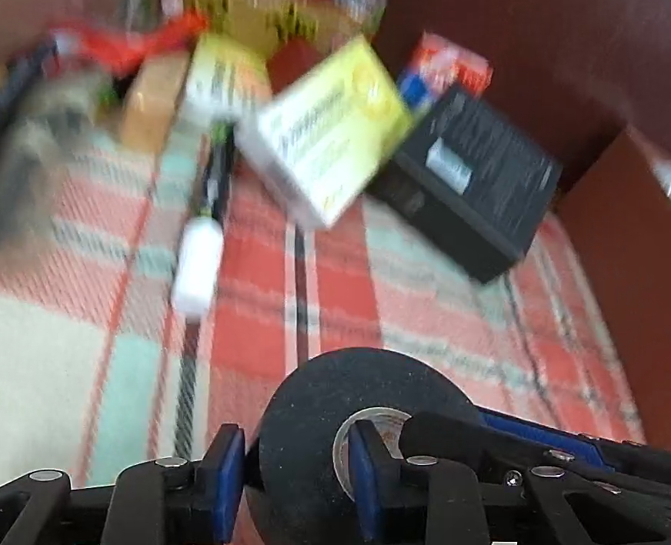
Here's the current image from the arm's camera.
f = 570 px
Question: The yellow-white carton at (332, 125) is how far from the camera?
Answer: 12.1in.

Question: The yellow-white carton at (332, 125) from the white-capped pen at (204, 225), distance?
Answer: 4.0in.

Question: The red box at (447, 64) vs the black tape roll at (308, 410), which is nearer the lens?
Answer: The black tape roll.

Question: What distance separates the spot at pixel (29, 516) from the camera?
Answer: 2.9in.

Question: i need the depth for the white-capped pen at (204, 225)
Answer: 9.8in.

Question: Is the black box at (470, 179) nearer than 20in to the camera or not? Reply YES or NO.
Answer: YES.

Question: Distance from the red box at (447, 64) to the spot at pixel (375, 312)?
Answer: 9.1in.

Question: How distant is the black tape roll at (308, 410) from the spot at pixel (90, 58)?
Answer: 9.8in.

